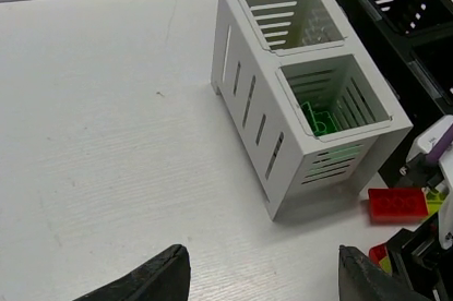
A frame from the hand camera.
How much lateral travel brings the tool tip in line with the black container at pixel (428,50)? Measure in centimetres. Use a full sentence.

The horizontal offset in the image from the tool tip to the black container at pixel (428,50) is 15.4 cm right.

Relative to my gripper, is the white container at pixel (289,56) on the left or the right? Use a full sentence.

To line up with the white container at pixel (289,56), the gripper must shift right.

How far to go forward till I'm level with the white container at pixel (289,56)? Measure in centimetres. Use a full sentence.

In the pointing direction, the distance still to close between the jaws and the white container at pixel (289,56) is 25.3 cm.

